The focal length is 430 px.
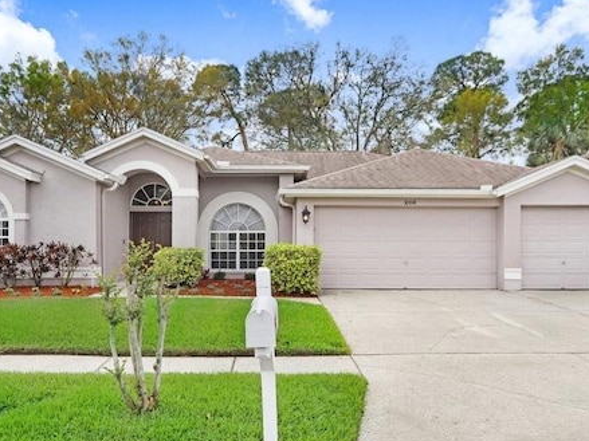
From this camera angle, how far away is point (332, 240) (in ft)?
38.9

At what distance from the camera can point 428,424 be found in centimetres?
360

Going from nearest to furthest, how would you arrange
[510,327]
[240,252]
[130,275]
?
[130,275], [510,327], [240,252]

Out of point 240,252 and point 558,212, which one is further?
point 240,252

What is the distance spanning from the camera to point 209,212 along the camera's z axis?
13.8 metres

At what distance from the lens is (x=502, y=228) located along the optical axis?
11.8m

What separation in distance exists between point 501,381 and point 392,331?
7.59 ft

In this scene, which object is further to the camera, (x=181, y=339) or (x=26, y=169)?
(x=26, y=169)

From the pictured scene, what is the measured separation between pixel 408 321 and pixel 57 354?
18.6ft

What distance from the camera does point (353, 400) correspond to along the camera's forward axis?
3.96 m

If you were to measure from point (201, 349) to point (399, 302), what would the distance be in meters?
5.48

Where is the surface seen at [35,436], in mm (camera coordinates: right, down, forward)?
(-1947, 1623, 3025)

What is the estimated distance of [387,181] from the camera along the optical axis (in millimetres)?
12053

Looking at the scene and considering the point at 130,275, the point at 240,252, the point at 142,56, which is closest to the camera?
the point at 130,275

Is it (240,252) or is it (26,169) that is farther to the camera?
(240,252)

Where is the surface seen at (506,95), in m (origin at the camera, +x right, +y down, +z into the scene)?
(14.85, -8.72, 31.42)

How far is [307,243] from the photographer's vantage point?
11.7 metres

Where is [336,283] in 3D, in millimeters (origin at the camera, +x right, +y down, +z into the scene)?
(1137, 1761, 11844)

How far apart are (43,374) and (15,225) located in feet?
28.2

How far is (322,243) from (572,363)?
710cm

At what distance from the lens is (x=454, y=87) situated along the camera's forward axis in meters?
31.8

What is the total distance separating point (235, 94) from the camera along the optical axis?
28488 mm

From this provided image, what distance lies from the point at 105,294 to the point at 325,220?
29.3 ft
